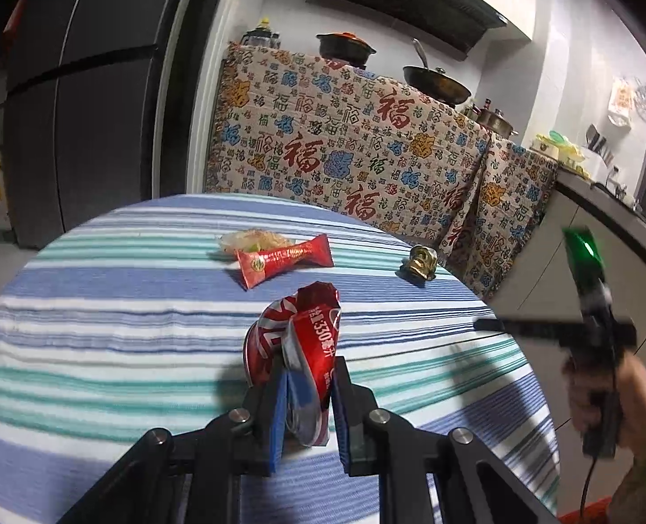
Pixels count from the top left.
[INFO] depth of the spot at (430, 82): 90 centimeters
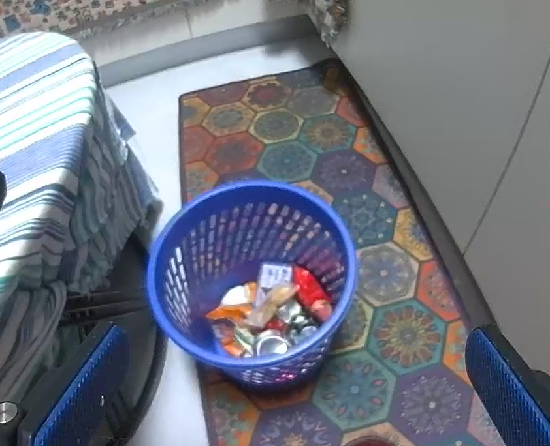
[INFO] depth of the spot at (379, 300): 70 centimeters
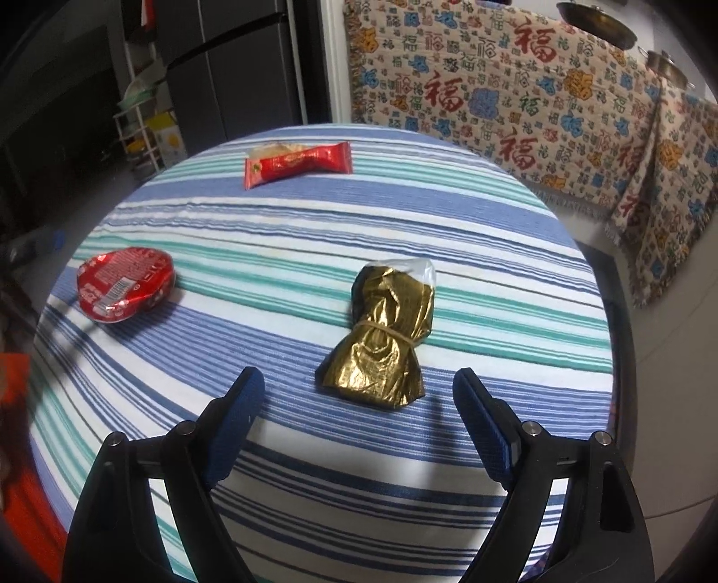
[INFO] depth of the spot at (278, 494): 11 centimeters
